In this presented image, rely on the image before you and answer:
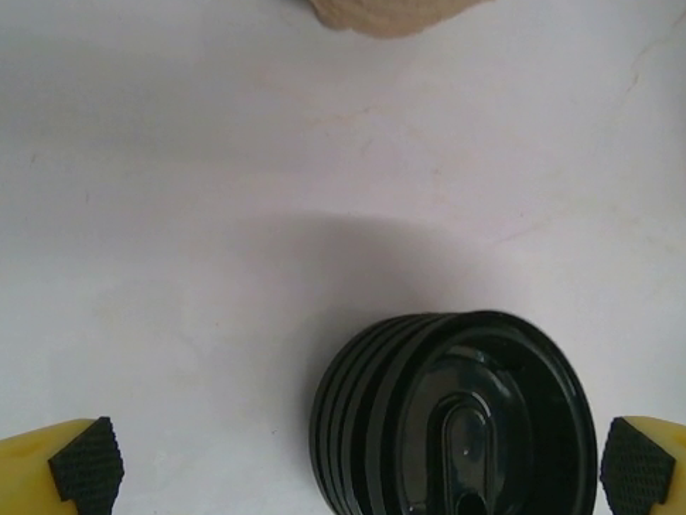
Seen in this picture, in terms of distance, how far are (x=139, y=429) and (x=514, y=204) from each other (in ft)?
0.629

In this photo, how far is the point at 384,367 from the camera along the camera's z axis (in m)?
0.190

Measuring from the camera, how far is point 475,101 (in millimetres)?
267

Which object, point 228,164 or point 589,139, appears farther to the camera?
point 589,139

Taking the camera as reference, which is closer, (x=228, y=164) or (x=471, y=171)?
(x=228, y=164)

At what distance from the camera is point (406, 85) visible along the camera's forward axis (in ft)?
0.836

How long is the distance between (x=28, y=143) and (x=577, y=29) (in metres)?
0.271

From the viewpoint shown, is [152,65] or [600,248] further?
[600,248]

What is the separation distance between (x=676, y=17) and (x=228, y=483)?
34.9cm

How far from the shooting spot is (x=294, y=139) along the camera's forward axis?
23.4 centimetres

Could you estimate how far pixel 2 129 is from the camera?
19.8 centimetres

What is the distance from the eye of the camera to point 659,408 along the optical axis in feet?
0.947

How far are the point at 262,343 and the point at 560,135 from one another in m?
0.184

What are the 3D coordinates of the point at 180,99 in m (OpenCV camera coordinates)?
(-0.065, -0.063, 0.220)

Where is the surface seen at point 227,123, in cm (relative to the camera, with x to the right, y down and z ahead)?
(-4.7, -5.4, 22.5)

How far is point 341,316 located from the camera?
234 mm

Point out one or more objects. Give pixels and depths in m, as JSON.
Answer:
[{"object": "lids", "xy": [461, 459], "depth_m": 0.199}]

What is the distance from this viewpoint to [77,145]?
0.206 meters
